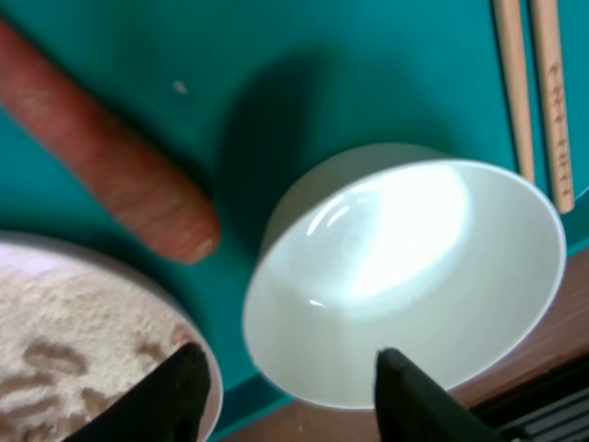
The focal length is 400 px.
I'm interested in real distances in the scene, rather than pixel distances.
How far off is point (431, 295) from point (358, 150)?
0.258ft

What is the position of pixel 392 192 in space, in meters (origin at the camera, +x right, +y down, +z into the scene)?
(0.040, -0.012, 0.165)

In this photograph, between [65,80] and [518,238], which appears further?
[518,238]

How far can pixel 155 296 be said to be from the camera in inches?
6.32

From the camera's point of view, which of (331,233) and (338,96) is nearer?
(338,96)

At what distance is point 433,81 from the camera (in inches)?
5.88

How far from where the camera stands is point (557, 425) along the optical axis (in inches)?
10.68

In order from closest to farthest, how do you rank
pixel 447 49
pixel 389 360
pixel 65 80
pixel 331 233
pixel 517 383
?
pixel 389 360
pixel 65 80
pixel 447 49
pixel 331 233
pixel 517 383

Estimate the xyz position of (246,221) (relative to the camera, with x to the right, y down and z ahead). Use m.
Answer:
(-0.021, 0.000, 0.170)

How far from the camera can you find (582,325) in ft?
0.81

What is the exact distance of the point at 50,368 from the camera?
18.4 centimetres

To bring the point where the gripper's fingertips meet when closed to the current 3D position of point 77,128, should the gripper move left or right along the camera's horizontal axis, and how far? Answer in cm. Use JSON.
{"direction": "left", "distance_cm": 6.6}

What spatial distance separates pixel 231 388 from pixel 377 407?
157mm

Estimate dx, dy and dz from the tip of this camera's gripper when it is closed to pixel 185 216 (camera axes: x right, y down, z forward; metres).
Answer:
(-0.037, -0.035, 0.045)

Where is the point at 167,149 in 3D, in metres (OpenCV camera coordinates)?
(-0.048, -0.027, 0.149)

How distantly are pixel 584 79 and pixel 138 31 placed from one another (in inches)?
6.65

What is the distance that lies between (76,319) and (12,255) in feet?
0.13

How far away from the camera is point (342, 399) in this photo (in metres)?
0.17

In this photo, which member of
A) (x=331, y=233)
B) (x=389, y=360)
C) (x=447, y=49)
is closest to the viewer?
(x=389, y=360)

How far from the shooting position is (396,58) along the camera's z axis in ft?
0.47

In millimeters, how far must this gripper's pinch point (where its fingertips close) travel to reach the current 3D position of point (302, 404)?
174

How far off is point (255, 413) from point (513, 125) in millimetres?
195

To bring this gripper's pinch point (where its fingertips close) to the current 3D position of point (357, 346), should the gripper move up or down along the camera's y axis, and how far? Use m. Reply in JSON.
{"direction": "down", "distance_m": 0.024}

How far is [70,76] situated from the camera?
13.2 cm

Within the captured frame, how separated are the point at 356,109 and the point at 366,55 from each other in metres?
0.02

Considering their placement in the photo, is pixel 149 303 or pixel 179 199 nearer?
pixel 179 199

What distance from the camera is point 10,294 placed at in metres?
0.16
